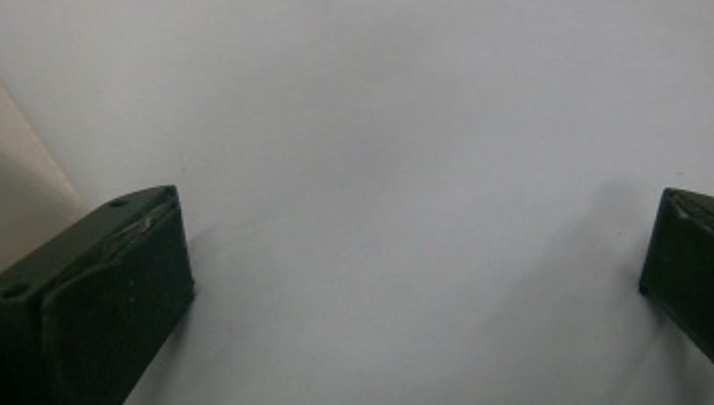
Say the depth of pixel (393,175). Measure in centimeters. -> 10.4 centimeters
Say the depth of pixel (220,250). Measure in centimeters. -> 9.7 centimeters
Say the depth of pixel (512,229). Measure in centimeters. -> 9.8 centimeters
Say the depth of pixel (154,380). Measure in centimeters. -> 8.7 centimeters
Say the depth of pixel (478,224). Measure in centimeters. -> 9.9 centimeters
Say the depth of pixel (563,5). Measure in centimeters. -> 12.5 centimeters
